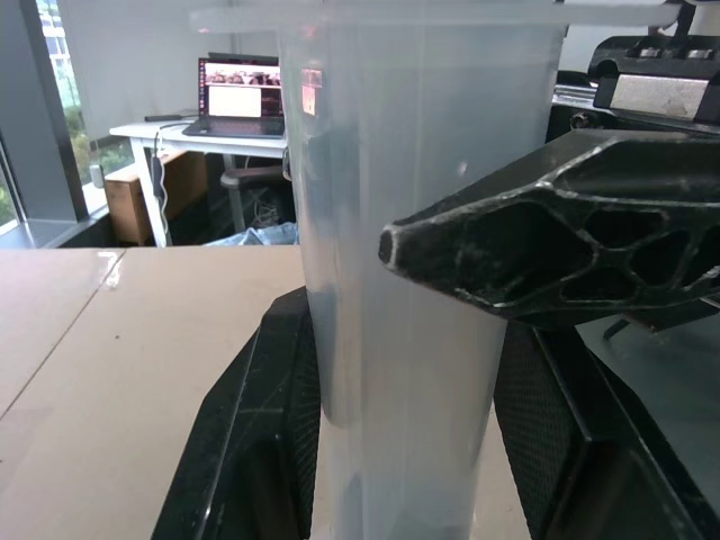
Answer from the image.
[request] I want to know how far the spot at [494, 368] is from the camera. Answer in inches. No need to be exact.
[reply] Approximately 3 inches.
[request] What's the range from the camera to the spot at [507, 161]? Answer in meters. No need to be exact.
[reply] Approximately 0.06 meters.
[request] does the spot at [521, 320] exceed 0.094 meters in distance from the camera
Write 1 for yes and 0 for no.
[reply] 0
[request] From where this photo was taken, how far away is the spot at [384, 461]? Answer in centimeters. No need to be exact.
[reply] Approximately 9 centimeters.
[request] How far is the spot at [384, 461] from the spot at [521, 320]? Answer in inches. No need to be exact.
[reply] Approximately 2 inches.
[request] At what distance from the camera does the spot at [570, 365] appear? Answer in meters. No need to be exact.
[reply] Approximately 0.06 meters.
